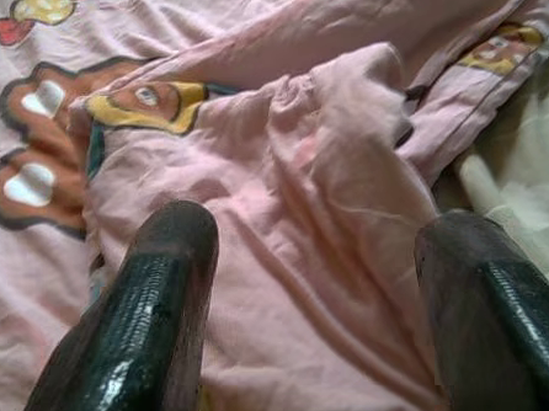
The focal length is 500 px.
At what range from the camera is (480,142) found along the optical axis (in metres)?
0.352

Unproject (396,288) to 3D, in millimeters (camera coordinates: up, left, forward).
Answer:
(-37, -54, 216)

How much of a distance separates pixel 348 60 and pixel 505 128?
6.72 inches

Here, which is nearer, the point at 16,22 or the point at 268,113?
the point at 268,113

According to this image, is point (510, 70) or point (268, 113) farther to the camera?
point (510, 70)

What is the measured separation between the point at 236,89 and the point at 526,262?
282mm

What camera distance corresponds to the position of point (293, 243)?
0.249 m

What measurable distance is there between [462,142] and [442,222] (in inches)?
9.76

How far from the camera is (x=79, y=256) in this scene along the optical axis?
332 mm

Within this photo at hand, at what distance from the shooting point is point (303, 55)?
1.086 feet

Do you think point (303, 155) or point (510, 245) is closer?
point (510, 245)

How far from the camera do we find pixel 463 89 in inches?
13.22

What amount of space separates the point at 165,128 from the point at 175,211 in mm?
210

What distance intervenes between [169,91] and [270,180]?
0.103 m

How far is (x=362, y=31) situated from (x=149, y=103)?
15.0cm

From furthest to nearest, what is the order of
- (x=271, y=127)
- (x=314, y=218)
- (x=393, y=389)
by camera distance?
1. (x=271, y=127)
2. (x=314, y=218)
3. (x=393, y=389)

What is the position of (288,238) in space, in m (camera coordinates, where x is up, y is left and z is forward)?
(-0.017, -0.007, 0.252)

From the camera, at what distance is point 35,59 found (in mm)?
455

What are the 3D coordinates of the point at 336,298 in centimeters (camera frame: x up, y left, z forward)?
(-4.4, -2.9, 23.1)

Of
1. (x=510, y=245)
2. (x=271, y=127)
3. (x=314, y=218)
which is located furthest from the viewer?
(x=271, y=127)

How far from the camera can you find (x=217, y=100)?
31.6 centimetres

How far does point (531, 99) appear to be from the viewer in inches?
14.32

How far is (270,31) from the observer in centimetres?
33.0
